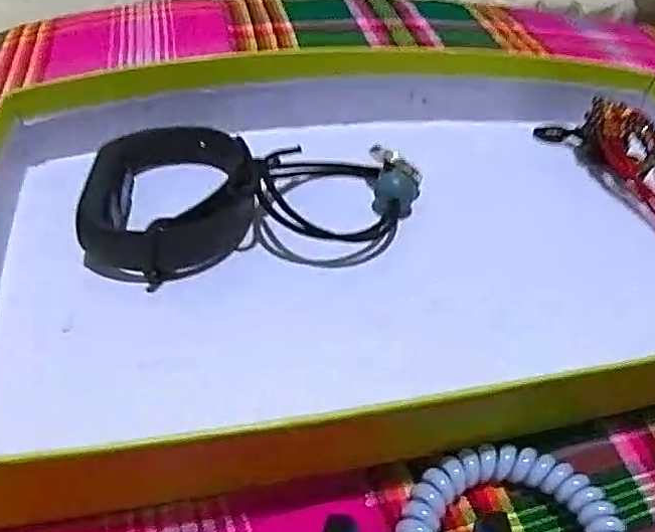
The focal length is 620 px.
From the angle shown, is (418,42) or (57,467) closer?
(57,467)

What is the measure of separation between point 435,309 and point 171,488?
0.09m

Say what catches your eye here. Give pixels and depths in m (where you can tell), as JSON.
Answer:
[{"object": "pale blue coil bracelet", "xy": [503, 477]}, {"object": "red-orange bracelet", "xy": [654, 185]}, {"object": "bead", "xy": [342, 215], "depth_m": 0.204}, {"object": "yellow-green tray", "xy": [262, 457], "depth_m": 0.120}, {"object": "black band", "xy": [161, 205]}]

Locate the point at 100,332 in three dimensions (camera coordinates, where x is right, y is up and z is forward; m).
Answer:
(-0.064, -0.016, 0.164)

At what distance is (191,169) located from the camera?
21.8 centimetres

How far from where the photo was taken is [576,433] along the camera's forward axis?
0.15 m

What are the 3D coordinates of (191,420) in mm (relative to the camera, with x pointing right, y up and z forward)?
(-34, -37, 147)

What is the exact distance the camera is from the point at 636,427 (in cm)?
15.4

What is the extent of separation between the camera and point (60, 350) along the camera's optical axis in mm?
160

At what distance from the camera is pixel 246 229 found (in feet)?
0.63

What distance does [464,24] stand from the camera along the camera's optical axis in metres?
0.34

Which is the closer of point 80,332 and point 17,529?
point 17,529

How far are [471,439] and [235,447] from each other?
0.06 meters

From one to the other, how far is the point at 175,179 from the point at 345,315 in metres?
0.08

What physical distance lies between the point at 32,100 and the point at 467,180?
0.538 feet

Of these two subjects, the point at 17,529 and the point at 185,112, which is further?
the point at 185,112

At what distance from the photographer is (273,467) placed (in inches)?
4.91

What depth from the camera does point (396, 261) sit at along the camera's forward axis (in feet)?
0.62
